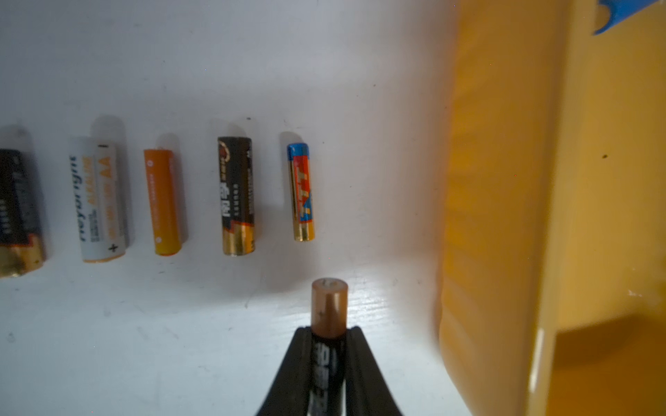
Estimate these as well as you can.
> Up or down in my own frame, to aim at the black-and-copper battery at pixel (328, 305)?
Up.
